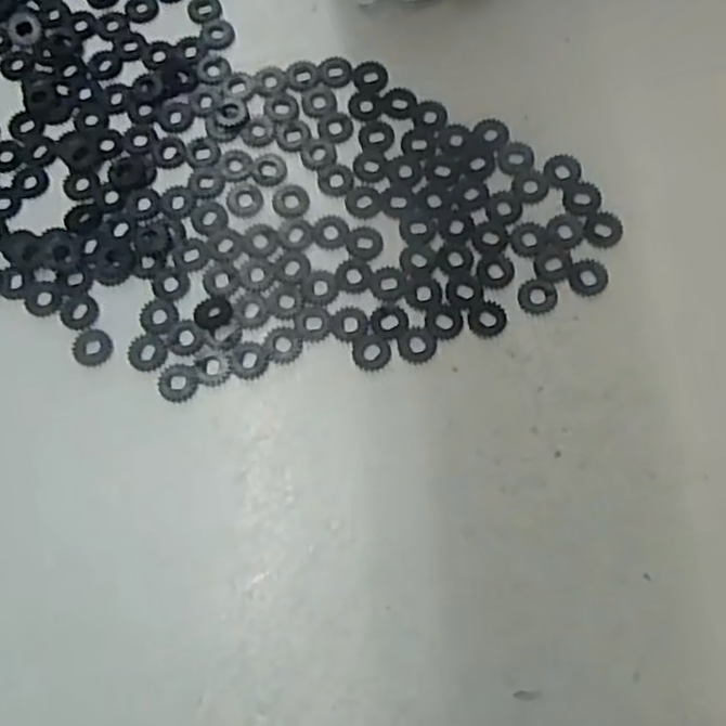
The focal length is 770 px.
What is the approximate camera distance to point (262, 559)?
0.198 metres

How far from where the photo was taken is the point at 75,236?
22.3 centimetres

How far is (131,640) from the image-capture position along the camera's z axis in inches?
7.64

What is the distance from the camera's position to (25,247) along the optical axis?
0.221 meters

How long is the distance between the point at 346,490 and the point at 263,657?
1.81 inches

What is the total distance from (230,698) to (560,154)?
0.174 m

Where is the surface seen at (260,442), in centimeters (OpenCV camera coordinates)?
(-2.7, 2.1, 20.6)

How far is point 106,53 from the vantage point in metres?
0.242

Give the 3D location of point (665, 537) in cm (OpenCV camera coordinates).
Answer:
(7.7, 4.5, 19.6)

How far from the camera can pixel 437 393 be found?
210 mm

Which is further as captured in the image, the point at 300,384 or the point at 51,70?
the point at 51,70

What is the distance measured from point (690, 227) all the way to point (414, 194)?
7.9 centimetres

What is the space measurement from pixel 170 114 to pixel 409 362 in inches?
4.20

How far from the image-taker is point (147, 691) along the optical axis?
0.190 meters

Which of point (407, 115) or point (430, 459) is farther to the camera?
point (407, 115)

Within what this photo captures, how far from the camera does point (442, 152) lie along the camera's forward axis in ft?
0.756

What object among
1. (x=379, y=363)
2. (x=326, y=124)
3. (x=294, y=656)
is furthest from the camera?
(x=326, y=124)

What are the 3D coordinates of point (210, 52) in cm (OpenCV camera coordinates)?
(-4.8, -9.7, 24.1)

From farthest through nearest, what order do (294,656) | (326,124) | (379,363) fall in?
(326,124) > (379,363) > (294,656)

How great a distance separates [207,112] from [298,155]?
3.2 cm

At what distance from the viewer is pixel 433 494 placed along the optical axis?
0.203 m

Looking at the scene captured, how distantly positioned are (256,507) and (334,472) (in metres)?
0.022

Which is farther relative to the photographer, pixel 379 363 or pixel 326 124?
pixel 326 124
